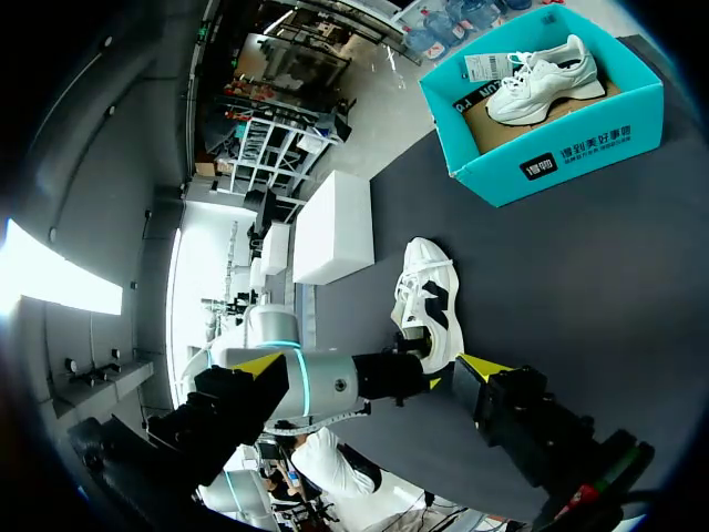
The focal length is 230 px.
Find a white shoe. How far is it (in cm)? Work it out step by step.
Position in the image: (427, 285)
Opposite edges: (395, 307), (454, 302)
Apparent size = √((454 − 395)² + (307 − 302)²) = 59 px
Actual size ≈ 12.2 cm
Distance from the camera = focal length × actual size ÷ apparent size = 230 × 12.2 ÷ 59 = 47.6 cm
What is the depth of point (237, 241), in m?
4.145
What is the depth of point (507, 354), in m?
0.348
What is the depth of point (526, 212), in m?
0.341
